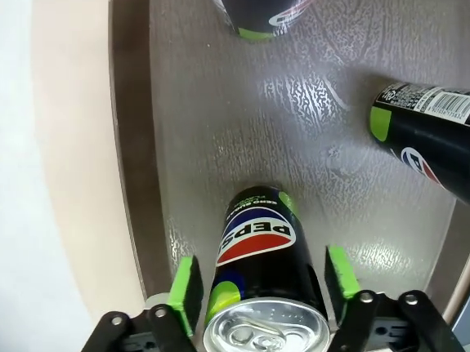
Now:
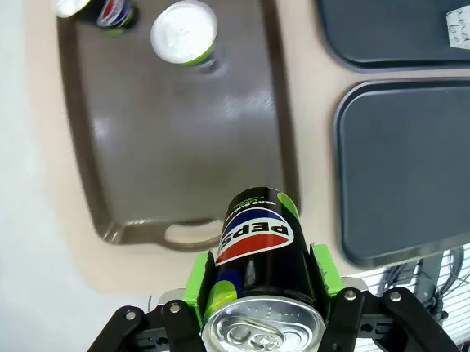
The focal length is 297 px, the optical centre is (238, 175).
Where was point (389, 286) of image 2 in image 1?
hidden
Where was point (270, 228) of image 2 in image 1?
moved
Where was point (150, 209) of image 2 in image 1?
hidden
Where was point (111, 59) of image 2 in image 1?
[228, 81]
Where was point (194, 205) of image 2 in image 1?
hidden
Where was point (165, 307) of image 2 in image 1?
on the gripper
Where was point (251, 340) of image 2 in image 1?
moved
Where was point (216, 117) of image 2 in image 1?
[385, 219]
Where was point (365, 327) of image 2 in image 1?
on the gripper
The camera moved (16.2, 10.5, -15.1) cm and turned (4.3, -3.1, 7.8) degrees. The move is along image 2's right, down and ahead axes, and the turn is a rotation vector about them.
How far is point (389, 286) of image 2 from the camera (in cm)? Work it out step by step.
Match in image 1: hidden, so can't triangulate
Depth by eye: about 56.8 cm
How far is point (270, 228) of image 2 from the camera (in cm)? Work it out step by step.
Match in image 1: it moved, so can't triangulate
Depth by eye: about 15.8 cm
